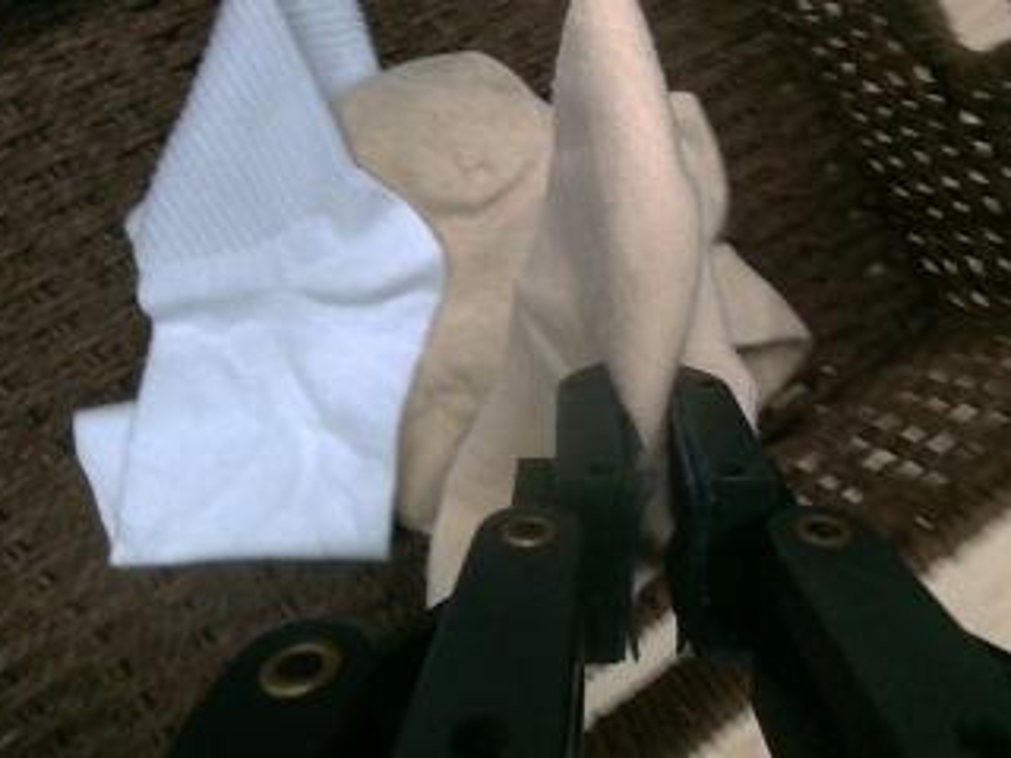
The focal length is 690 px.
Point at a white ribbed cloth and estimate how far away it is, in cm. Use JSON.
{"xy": [238, 465], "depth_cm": 20.7}
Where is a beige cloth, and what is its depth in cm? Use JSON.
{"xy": [639, 298], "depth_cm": 10.0}
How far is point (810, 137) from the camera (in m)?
0.264
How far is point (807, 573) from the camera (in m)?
0.065
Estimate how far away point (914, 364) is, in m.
0.239
